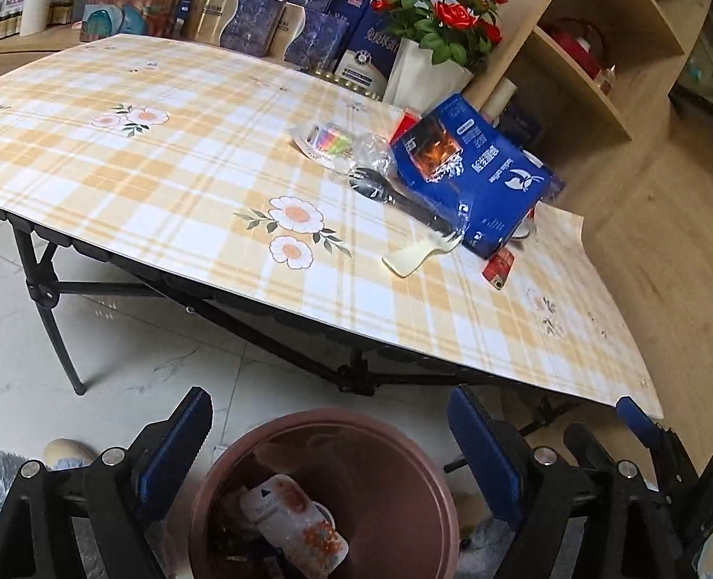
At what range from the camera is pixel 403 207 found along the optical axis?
0.288m

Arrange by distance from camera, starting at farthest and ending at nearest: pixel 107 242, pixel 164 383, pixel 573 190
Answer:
pixel 573 190 > pixel 164 383 > pixel 107 242

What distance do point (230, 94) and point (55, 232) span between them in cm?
28.3

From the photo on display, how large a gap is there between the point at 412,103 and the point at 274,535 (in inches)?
32.16

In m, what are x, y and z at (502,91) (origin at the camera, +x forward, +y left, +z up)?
(0.595, -0.338, 0.444)

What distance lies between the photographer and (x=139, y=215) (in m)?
0.151

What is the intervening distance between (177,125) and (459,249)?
276 millimetres

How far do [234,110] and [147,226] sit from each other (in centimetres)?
20.9

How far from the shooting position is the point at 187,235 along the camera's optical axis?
159 mm

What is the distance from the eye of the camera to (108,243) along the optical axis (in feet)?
0.427

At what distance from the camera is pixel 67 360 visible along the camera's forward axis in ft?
1.158

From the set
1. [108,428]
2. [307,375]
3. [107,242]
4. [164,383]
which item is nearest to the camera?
[107,242]

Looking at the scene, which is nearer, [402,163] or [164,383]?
[402,163]

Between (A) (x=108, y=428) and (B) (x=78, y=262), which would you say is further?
(B) (x=78, y=262)

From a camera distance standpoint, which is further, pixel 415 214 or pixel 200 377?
pixel 200 377

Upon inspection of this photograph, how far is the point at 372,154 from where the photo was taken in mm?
295

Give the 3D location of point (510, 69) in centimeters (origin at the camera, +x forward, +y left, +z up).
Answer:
(77.1, -49.0, 67.5)

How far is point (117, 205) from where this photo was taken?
14.7cm

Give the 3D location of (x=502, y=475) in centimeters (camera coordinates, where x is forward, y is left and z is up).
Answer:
(6.9, -3.8, -4.7)

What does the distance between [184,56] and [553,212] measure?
2.947 feet

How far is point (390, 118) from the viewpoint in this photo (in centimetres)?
53.5

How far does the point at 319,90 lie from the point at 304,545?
2.295 ft

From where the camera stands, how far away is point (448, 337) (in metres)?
0.207
